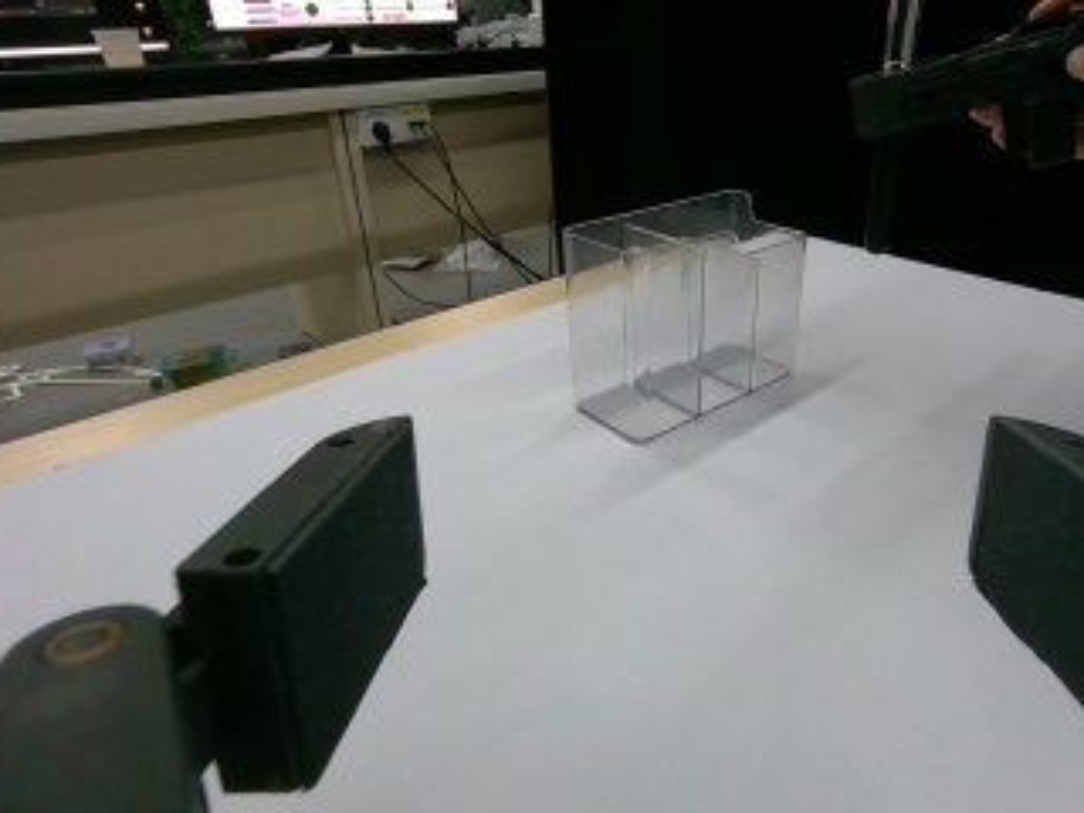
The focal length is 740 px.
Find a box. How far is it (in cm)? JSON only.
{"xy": [685, 313], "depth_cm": 36.2}
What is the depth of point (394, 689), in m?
0.247
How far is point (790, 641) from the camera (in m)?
0.262
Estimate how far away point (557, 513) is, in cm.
33.0
